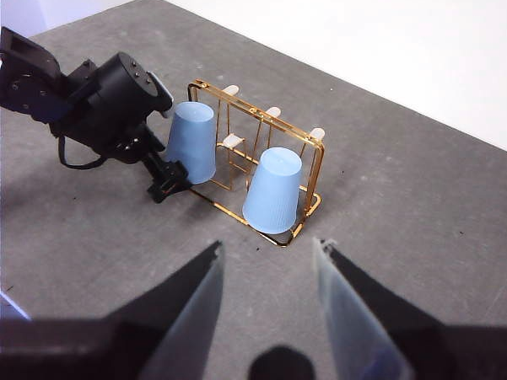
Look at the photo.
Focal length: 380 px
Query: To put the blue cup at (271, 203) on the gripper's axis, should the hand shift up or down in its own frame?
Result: down
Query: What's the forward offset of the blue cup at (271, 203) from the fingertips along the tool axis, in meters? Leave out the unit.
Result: 0.347
